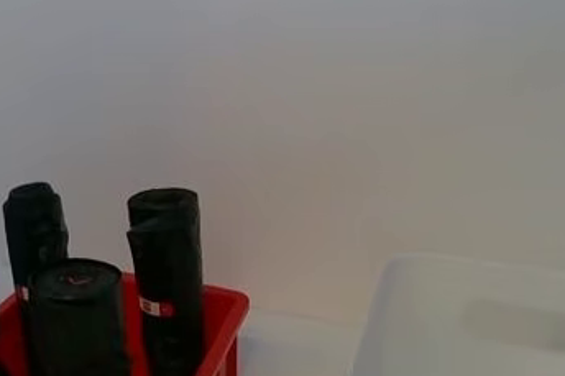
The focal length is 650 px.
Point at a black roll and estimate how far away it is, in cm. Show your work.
Pixel: (163, 214)
Edges: (139, 299), (200, 297)
Size in pixels = √((200 − 139)² + (299 − 297)²) = 61 px
True size ≈ 4.1 cm
Distance from the camera = focal length × true size ÷ size in pixels = 650 × 4.1 ÷ 61 = 43.7 cm
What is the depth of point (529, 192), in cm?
49.0
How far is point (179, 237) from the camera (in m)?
0.41
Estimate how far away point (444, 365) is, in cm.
46.8
